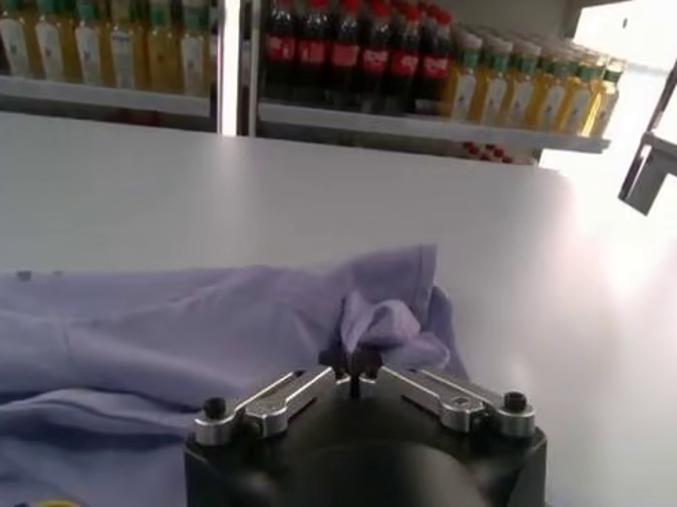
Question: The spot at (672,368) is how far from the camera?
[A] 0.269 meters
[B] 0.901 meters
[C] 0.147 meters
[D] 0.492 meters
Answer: [A] 0.269 meters

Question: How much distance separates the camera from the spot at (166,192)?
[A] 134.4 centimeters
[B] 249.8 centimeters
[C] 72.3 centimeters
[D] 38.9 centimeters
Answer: [D] 38.9 centimeters

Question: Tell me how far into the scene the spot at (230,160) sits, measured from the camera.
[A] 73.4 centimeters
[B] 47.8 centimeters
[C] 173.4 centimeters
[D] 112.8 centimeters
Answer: [B] 47.8 centimeters

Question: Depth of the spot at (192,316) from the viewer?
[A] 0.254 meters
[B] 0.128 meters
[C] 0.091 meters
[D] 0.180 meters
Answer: [A] 0.254 meters

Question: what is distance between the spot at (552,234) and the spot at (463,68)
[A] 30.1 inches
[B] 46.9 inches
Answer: [A] 30.1 inches

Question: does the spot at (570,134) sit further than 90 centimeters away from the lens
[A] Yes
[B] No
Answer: [A] Yes

